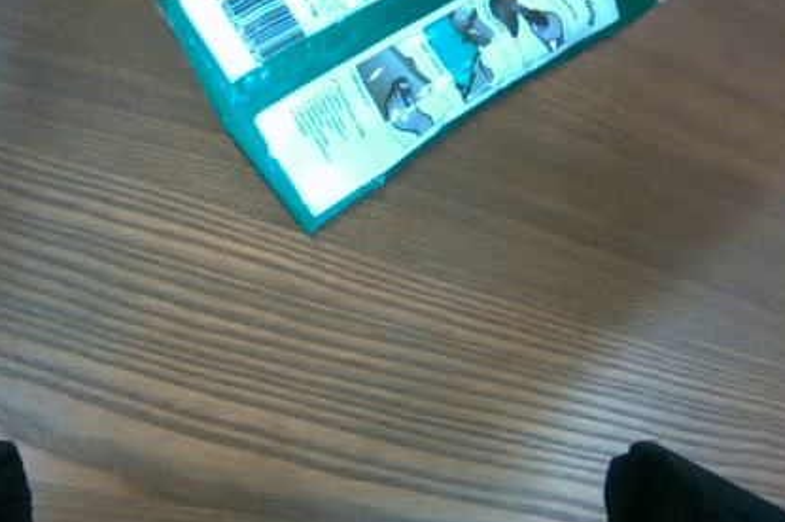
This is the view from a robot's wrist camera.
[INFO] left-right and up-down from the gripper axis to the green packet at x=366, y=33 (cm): 2.1 to the right / 3.6 up
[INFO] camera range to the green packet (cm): 32.6
